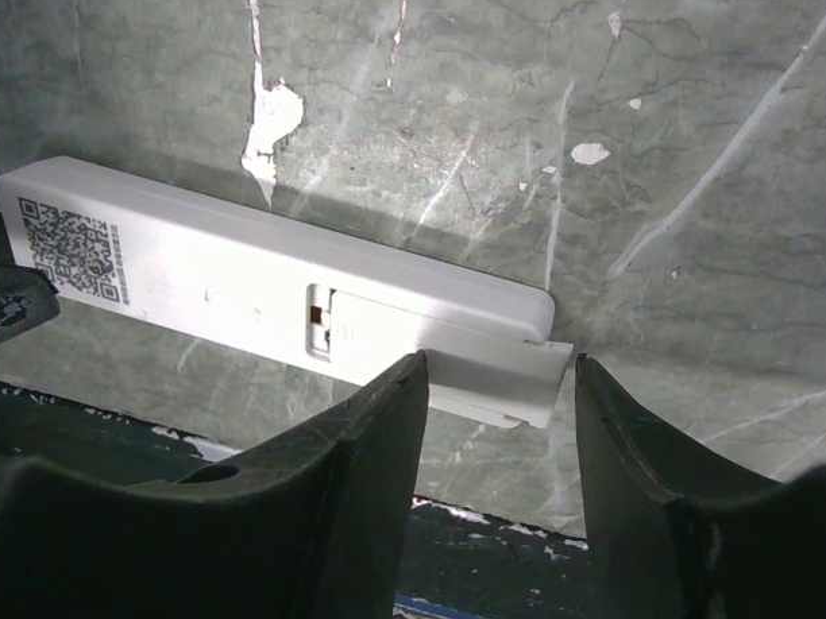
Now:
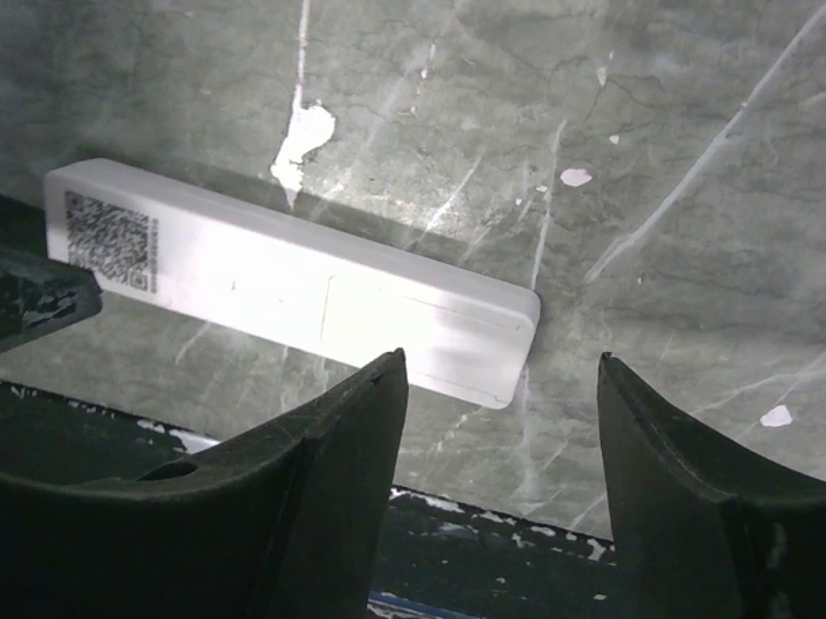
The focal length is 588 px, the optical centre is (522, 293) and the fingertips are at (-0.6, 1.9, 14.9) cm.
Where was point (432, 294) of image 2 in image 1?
[423, 303]
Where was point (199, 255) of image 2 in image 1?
[165, 264]
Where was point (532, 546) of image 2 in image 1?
[566, 559]
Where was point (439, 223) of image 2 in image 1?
[433, 215]
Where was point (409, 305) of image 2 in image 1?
[399, 315]
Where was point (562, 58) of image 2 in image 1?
[563, 4]
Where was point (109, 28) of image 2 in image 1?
[48, 11]
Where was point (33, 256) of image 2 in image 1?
out of view
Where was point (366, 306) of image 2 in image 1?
[352, 317]
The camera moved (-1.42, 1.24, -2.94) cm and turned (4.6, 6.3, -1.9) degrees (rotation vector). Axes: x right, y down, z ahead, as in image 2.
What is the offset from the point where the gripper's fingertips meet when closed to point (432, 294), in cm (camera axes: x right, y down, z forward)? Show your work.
In image 1: (423, 303)
Lens distortion: small
With the camera's turn undone = (423, 303) rotated by (-4.6, -6.3, 1.9) degrees = (353, 347)
Disparity in x = 353 - 432 = -79 px
Pixels from centre = 353 - 522 = -169 px
Depth = (focal length × move right - pixels from centre × move ahead) / disparity = (588 × (-1.42) - (-169) × (-2.94)) / (-79) = (-834.96 - 496.86) / (-79) = -1331.82 / (-79) = 16.9 cm
Right of the camera = (x - centre x) × depth / focal length = (432 - 522) × 16.9 / 588 = -2.6 cm
Down from the camera = (y - centre y) × depth / focal length = (294 - 293) × 16.9 / 588 = 0.0 cm
Offset = (right, down, depth) - fingertips = (-2.6, 0.0, 16.9) - (-0.6, 1.9, 14.9) = (-2.0, -1.9, 2.0) cm
Is that point where the fingertips would close? no
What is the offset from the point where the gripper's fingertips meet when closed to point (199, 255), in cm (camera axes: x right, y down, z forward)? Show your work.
In image 1: (165, 264)
Lens distortion: small
With the camera's turn undone = (165, 264) rotated by (-4.6, -6.3, 1.9) degrees = (71, 297)
Disparity in x = 71 - 199 = -128 px
Pixels from centre = 71 - 522 = -451 px
Depth = (focal length × move right - pixels from centre × move ahead) / disparity = (588 × (-1.42) - (-451) × (-2.94)) / (-128) = (-834.96 - 1325.94) / (-128) = -2160.9 / (-128) = 16.9 cm
Right of the camera = (x - centre x) × depth / focal length = (199 - 522) × 16.9 / 588 = -9.3 cm
Down from the camera = (y - centre y) × depth / focal length = (255 - 293) × 16.9 / 588 = -1.1 cm
Offset = (right, down, depth) - fingertips = (-9.3, -1.1, 16.9) - (-0.6, 1.9, 14.9) = (-8.7, -3.0, 2.0) cm
Is that point where the fingertips would close? no
